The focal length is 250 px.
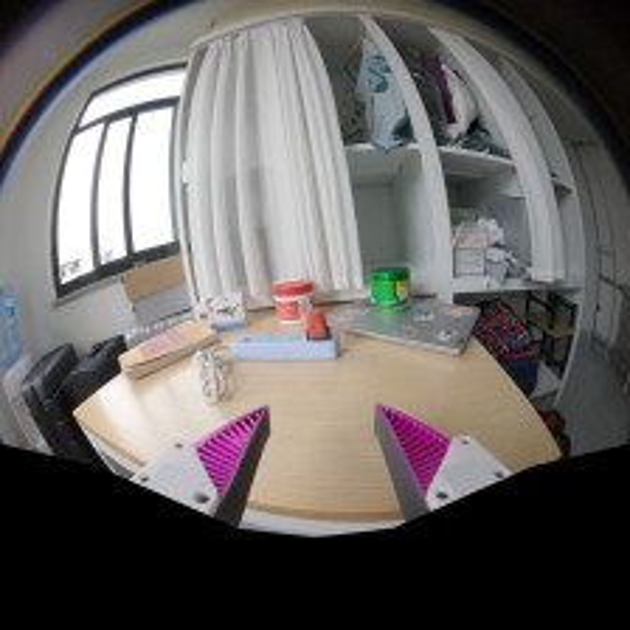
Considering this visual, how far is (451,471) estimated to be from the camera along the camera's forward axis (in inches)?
2.63

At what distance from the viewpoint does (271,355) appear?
1.339ft

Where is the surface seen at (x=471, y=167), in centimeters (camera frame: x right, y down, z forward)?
(57.3, -54.2, 63.9)

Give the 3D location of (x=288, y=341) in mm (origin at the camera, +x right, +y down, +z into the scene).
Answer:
(-45, 45, 402)

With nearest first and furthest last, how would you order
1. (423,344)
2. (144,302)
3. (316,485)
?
(316,485) → (423,344) → (144,302)

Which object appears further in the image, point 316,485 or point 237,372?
point 237,372

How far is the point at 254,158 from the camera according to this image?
1.913 ft

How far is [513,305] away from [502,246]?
0.684 m

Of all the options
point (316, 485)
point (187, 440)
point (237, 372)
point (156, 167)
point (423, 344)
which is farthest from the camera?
point (156, 167)

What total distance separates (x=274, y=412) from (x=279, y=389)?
49 millimetres

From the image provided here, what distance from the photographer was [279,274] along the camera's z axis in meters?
0.674

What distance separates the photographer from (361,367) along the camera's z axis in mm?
355

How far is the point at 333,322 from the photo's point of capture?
508mm

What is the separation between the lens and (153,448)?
210 mm

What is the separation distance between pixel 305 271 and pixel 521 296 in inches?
49.71

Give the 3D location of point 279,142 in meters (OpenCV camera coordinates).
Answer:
(-0.098, -0.473, 0.548)

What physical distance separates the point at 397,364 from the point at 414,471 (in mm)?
280

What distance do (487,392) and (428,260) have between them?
1.974ft

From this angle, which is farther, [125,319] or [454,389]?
[125,319]

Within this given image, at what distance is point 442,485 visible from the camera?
2.37 inches

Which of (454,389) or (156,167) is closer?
(454,389)

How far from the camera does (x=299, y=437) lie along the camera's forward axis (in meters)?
0.233

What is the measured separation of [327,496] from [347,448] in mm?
58
